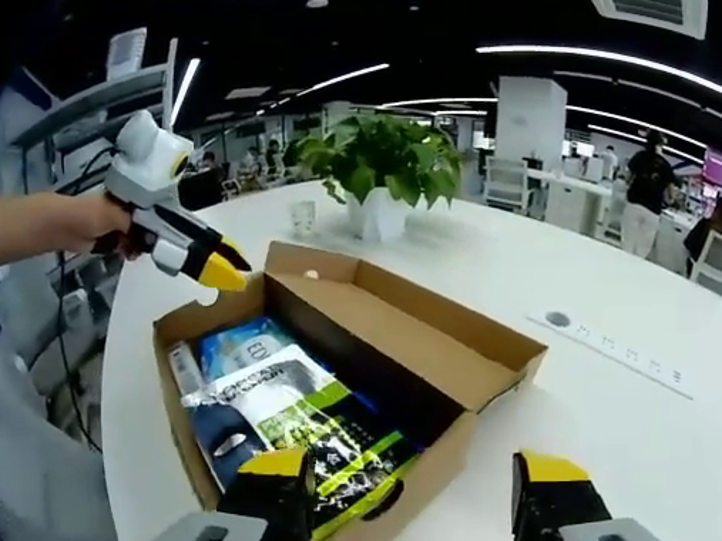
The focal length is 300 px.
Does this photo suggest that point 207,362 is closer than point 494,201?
Yes

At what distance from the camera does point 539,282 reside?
1.575 ft

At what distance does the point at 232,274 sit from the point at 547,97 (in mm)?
5605

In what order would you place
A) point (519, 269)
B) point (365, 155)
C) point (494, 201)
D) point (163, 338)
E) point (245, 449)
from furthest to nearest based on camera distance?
point (494, 201) → point (365, 155) → point (519, 269) → point (163, 338) → point (245, 449)

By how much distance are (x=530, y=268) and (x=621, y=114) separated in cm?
620.5

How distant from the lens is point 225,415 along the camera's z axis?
184mm

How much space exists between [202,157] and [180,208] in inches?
234.89

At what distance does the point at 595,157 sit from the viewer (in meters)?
3.816

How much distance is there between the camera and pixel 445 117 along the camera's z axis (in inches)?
215.71

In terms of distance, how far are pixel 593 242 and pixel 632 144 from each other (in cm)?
603.6

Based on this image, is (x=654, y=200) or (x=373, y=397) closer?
(x=373, y=397)

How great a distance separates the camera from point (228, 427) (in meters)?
0.173

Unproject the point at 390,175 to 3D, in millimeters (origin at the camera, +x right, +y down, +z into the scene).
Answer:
(54, -189, 578)

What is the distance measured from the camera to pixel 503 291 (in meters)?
0.456

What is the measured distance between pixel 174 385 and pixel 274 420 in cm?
12.4

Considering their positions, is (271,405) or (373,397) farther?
(373,397)

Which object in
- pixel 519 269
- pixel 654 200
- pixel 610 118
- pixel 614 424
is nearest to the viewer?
pixel 614 424

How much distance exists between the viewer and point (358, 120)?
0.547 m

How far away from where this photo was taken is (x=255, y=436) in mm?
169

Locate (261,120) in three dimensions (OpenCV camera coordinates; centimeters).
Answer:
(-222.6, -324.0, 566.4)

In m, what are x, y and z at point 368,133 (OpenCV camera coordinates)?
(0.005, -0.263, 0.535)

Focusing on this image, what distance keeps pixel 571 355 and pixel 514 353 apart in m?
0.109

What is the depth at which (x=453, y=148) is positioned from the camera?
2.029 ft
